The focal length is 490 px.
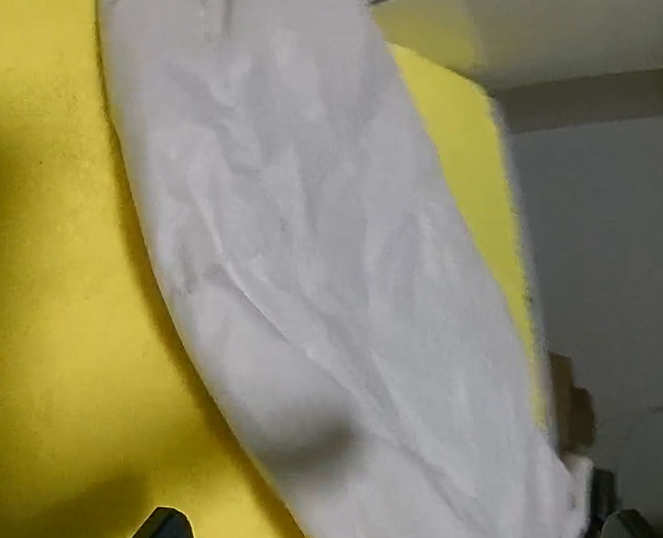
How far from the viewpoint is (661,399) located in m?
1.592

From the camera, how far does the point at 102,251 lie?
4.67 inches

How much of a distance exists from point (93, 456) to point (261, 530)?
0.067 metres

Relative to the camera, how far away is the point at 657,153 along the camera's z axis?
4.934 feet

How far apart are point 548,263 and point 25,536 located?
195.3cm

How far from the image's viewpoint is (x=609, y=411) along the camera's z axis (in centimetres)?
171.9

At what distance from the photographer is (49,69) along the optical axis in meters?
0.108

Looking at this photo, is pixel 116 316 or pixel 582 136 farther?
pixel 582 136

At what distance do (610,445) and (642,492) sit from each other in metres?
0.293

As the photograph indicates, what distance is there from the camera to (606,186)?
1635 mm

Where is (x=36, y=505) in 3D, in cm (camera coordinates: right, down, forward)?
(-7.3, 5.0, 9.0)

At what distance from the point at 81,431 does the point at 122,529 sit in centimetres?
2.8

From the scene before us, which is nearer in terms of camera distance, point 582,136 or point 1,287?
point 1,287

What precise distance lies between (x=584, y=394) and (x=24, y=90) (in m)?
1.871

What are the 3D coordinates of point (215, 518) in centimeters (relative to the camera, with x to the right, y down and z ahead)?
(-3.7, 7.3, 13.1)

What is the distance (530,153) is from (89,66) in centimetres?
190.3

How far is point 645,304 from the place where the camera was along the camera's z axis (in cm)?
160.5

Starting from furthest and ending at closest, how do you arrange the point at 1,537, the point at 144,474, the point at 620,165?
the point at 620,165 → the point at 144,474 → the point at 1,537

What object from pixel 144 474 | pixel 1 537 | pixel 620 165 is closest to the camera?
pixel 1 537

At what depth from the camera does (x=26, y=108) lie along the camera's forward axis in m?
0.104

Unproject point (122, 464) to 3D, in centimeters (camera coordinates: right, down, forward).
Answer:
(-5.7, 4.8, 11.3)

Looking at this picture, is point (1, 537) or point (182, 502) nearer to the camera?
point (1, 537)

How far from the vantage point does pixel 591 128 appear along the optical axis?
1.633 metres
